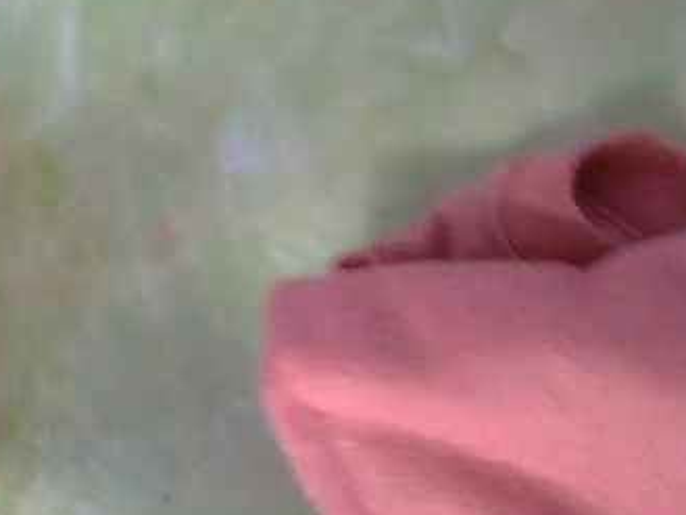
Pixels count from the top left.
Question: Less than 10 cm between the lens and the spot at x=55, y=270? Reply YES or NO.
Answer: NO

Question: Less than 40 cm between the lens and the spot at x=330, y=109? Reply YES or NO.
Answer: YES

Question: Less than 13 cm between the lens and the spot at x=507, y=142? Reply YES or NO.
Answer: NO

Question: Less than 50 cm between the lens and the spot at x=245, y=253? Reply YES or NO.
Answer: YES

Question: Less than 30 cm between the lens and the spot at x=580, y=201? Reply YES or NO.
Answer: YES

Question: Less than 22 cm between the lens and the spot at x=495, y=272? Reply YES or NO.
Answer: YES

